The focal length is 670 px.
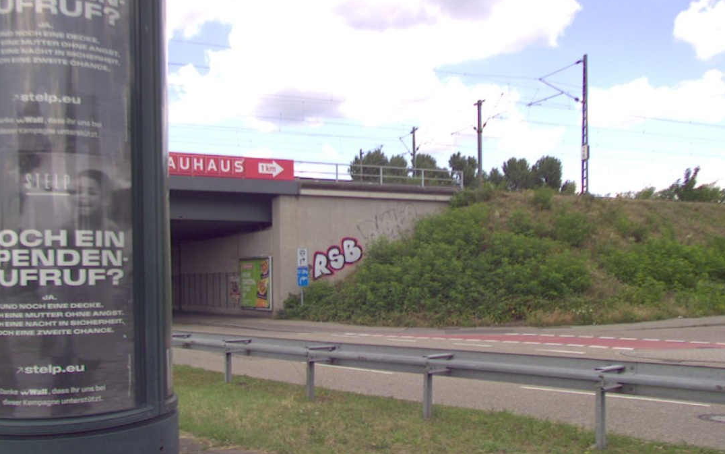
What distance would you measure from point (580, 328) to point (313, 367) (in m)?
19.9

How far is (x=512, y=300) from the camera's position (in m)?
28.3

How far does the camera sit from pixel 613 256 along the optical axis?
31.7 meters

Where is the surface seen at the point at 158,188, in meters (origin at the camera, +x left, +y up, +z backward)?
(1.47, 0.26, -4.86)

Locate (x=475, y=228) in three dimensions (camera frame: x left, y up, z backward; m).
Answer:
(-5.66, -0.11, -34.07)

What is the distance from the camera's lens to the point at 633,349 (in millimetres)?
19188

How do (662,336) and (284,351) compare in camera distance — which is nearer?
(284,351)

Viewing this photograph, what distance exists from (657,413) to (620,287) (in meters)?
22.6

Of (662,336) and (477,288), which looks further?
(477,288)

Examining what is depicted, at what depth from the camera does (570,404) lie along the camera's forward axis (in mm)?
9589

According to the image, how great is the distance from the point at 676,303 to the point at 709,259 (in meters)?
5.49

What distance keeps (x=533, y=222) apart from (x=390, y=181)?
7.89 m

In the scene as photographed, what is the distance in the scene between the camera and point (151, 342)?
15.4 feet

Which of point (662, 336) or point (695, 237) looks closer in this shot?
point (662, 336)

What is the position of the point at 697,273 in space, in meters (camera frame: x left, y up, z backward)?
(-16.08, -2.22, -32.66)

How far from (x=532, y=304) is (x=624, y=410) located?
62.3 ft

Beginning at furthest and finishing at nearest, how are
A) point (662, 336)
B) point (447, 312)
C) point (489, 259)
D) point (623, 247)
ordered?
point (623, 247)
point (489, 259)
point (447, 312)
point (662, 336)

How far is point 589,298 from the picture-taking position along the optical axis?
28697mm

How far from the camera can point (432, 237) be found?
3310 cm

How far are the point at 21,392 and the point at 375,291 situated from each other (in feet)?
67.1

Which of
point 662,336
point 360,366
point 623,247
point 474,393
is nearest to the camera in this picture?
point 360,366

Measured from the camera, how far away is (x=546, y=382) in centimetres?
690

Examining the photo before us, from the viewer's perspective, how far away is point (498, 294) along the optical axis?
28680mm
